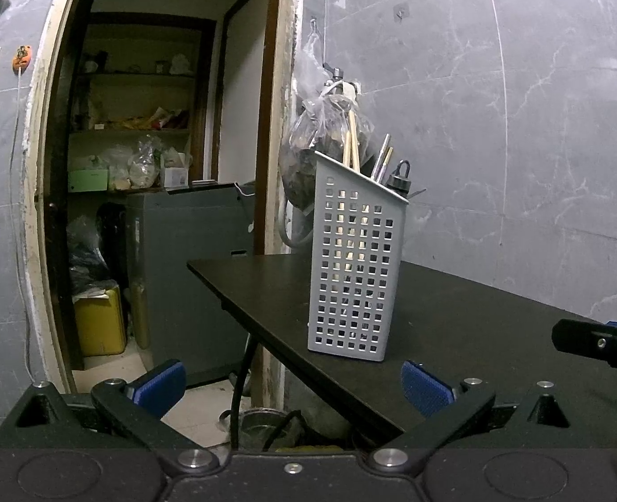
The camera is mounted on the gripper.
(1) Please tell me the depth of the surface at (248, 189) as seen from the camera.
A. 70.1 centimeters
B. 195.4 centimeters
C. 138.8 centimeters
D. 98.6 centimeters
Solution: C
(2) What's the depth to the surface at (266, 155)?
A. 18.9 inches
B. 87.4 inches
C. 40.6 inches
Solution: C
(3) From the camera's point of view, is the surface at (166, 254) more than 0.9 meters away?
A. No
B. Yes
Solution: B
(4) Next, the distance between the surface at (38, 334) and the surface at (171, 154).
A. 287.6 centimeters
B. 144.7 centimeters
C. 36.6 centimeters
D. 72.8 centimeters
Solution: B
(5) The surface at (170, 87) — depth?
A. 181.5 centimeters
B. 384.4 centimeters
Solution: A
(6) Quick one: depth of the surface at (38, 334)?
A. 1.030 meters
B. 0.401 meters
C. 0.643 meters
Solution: C
